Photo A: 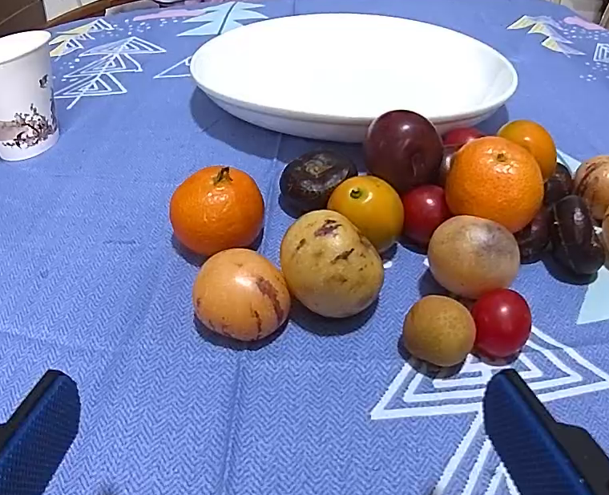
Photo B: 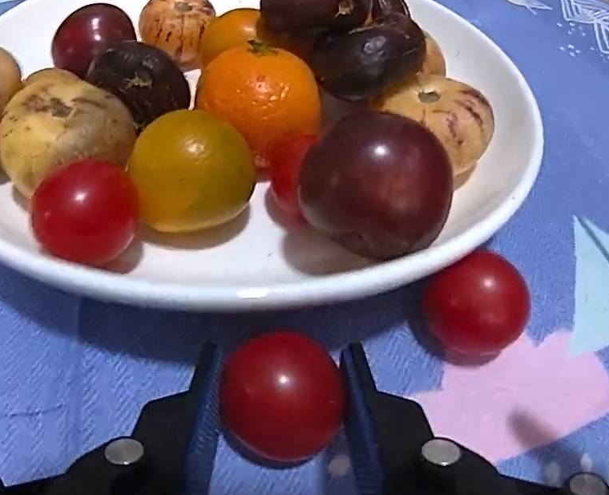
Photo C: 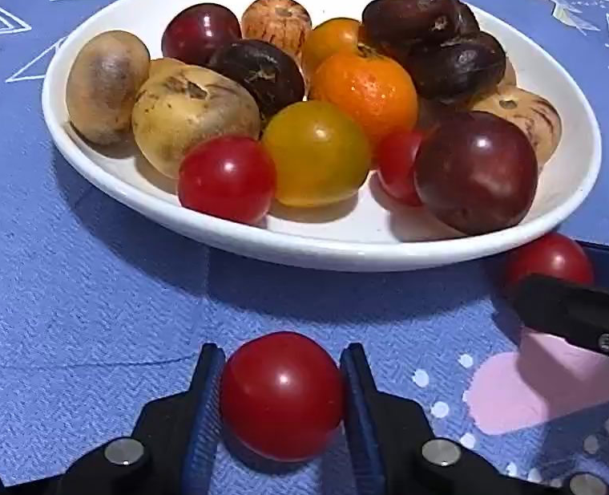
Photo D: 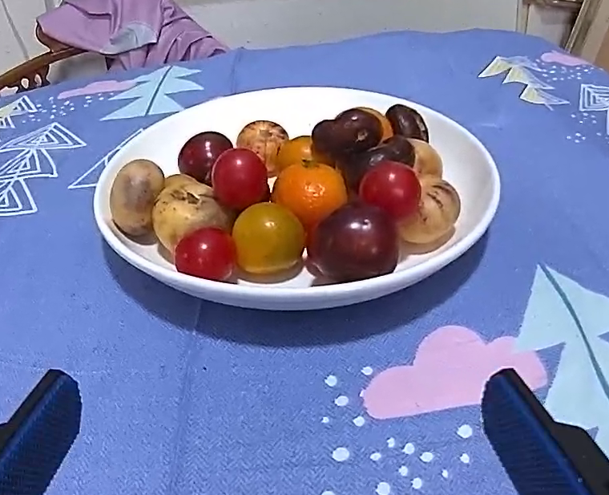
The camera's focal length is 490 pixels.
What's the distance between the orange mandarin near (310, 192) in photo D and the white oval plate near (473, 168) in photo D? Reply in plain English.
That's roughly 12.1 centimeters.
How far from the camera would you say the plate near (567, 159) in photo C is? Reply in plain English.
The depth is 18.8 centimeters.
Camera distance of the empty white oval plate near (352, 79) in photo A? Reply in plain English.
The depth is 39.4 centimeters.
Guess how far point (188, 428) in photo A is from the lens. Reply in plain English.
It's about 17.0 centimeters away.
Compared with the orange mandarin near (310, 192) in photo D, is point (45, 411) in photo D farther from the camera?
no
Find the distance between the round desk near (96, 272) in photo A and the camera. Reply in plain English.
Somewhere near 23.3 centimeters.
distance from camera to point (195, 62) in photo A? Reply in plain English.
The depth is 35.5 centimeters.
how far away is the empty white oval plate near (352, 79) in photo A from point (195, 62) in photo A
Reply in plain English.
The distance is about 13.0 centimeters.
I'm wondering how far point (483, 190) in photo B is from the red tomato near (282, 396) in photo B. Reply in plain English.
roughly 10.2 centimeters
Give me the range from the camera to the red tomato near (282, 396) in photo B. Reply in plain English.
Close to 10.3 centimeters.
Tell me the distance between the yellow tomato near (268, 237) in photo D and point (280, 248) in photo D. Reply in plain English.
The distance is about 0.8 centimeters.
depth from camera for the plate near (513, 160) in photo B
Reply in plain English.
Close to 16.3 centimeters.
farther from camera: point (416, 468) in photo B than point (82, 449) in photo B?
no
